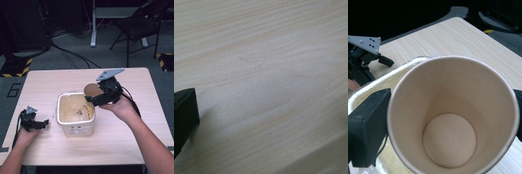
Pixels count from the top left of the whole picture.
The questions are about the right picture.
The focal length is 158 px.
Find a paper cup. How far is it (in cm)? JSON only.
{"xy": [452, 116], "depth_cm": 16.2}
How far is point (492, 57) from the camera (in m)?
0.500
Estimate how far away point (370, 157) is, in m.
0.068
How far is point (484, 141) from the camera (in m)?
0.115
